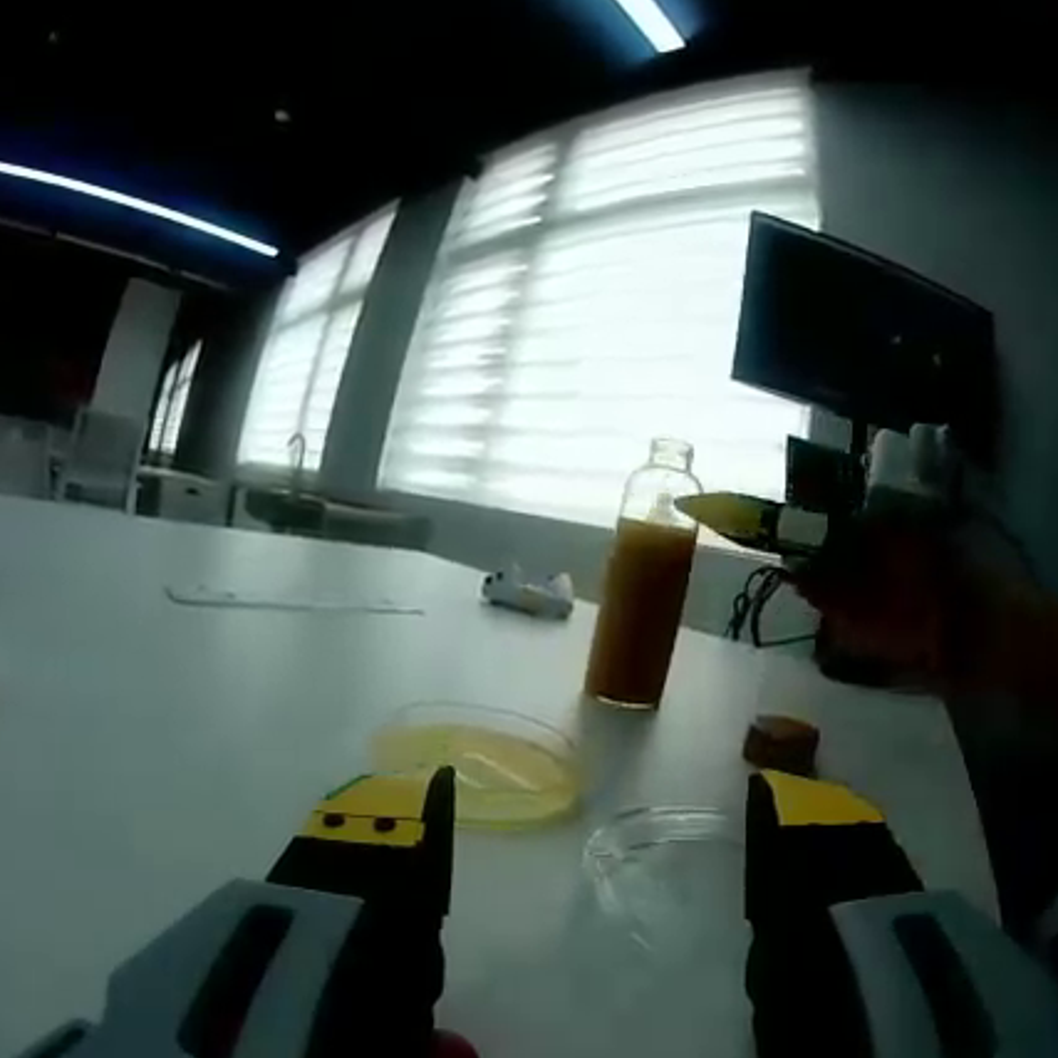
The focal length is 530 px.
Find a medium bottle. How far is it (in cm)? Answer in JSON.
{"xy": [645, 583], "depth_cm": 41.1}
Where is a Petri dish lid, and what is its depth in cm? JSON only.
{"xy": [516, 771], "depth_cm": 24.8}
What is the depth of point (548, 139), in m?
2.02
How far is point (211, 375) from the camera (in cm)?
401.6
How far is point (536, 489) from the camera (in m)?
1.81
